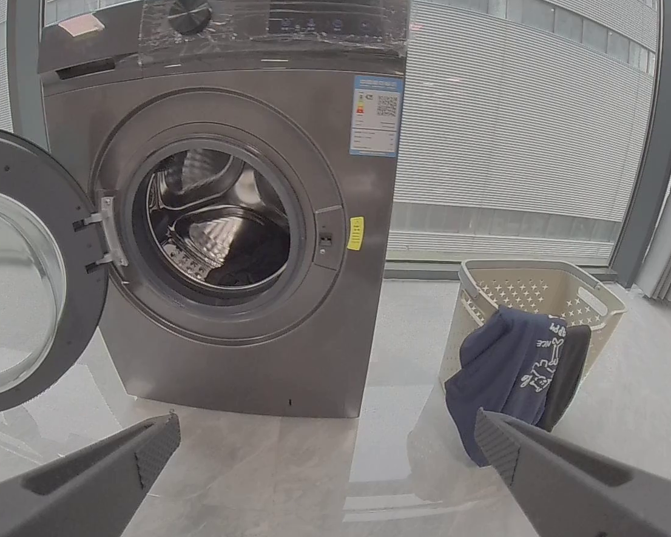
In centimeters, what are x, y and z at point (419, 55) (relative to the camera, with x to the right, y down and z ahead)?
(32.2, -79.2, 101.9)

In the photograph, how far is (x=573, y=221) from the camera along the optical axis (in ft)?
4.546

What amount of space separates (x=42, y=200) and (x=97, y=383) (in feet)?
1.987

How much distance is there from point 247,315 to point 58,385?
0.678 metres

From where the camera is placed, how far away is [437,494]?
1.827 feet

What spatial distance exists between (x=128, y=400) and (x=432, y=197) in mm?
1293

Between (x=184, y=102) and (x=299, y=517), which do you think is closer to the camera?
(x=184, y=102)

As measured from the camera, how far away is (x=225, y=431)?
66.5 centimetres

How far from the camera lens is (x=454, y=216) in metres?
1.338

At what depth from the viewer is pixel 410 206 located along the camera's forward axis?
4.282ft

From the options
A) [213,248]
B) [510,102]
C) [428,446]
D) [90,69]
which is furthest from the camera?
[510,102]

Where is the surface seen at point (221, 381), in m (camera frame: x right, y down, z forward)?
(-0.247, 0.250, 0.644)

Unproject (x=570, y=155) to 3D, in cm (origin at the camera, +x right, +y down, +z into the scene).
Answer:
(109.9, -51.5, 122.0)

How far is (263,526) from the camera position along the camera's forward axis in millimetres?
484

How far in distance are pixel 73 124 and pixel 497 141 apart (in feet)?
4.579

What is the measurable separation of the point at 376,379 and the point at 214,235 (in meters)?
0.592

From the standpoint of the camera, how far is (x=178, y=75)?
0.367 m

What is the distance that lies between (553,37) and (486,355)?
1360mm

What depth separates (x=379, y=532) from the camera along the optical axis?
0.488 meters

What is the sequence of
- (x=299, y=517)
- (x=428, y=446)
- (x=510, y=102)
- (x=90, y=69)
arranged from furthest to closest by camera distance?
(x=510, y=102) > (x=428, y=446) > (x=299, y=517) > (x=90, y=69)

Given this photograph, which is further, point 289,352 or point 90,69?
point 289,352

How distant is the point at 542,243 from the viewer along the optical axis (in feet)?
4.699

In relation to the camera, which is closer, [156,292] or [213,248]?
[156,292]
